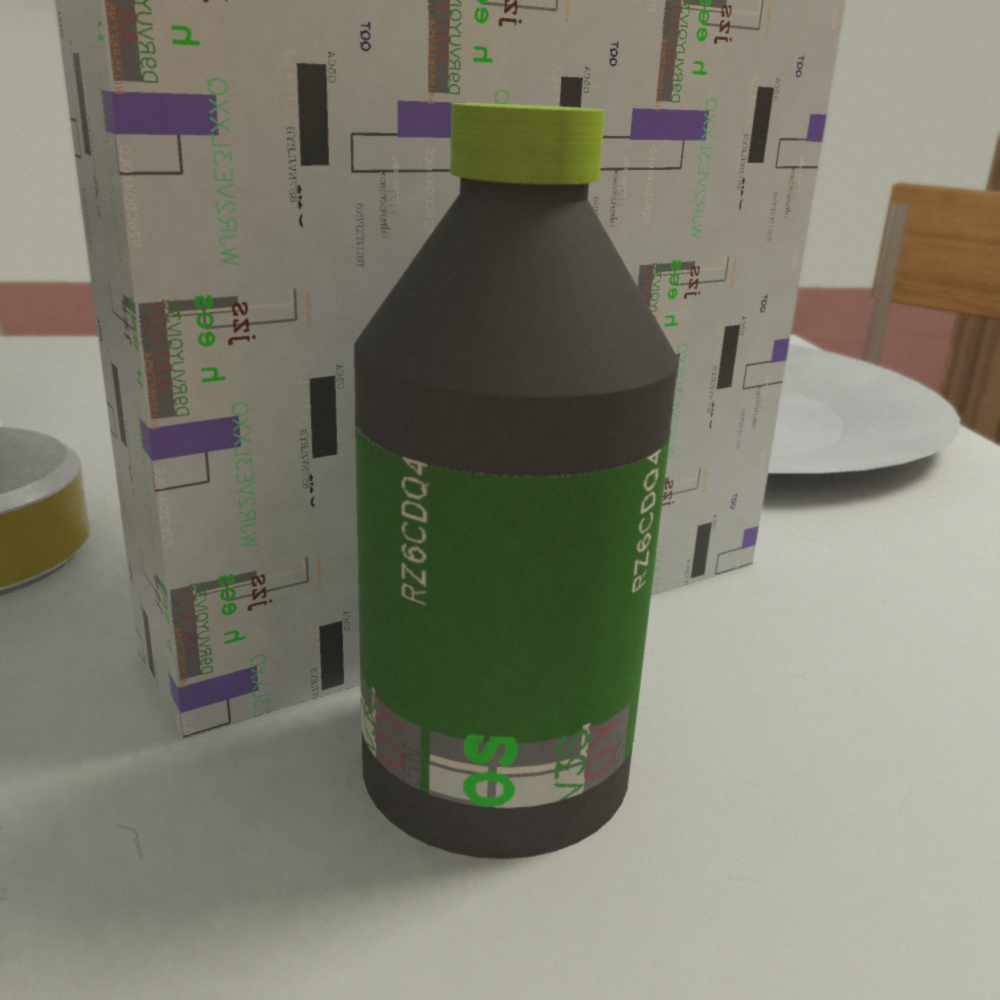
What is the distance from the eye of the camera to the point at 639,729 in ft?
0.87

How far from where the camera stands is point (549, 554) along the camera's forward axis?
7.40 inches

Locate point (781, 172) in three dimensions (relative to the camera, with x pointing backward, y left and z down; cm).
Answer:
(-29.5, -8.7, -10.1)

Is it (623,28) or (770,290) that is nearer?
(623,28)

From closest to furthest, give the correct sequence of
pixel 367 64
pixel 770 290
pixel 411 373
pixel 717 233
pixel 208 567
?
pixel 411 373
pixel 367 64
pixel 208 567
pixel 717 233
pixel 770 290

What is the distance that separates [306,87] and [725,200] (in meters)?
0.14

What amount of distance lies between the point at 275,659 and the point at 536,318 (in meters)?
0.13

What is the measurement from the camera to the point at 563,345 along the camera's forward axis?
0.18 meters

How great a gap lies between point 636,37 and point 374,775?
0.655 feet

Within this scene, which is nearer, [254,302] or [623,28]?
[254,302]

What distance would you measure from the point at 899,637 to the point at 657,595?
0.08m

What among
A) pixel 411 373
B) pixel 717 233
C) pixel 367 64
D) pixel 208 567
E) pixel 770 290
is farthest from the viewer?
pixel 770 290

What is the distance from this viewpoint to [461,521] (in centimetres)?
18.6

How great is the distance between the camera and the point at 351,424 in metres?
0.24

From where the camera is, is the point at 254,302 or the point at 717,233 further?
the point at 717,233

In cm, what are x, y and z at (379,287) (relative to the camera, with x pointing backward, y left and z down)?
(-23.6, 3.0, -5.2)

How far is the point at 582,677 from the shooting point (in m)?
0.20

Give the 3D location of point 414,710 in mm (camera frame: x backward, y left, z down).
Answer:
(-209, 19, 46)

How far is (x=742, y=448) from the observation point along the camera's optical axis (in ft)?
1.09

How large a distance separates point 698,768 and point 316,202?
171mm

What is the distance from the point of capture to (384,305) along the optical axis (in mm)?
197

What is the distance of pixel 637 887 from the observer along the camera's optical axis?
21.2 centimetres

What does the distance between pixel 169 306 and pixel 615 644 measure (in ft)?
0.40
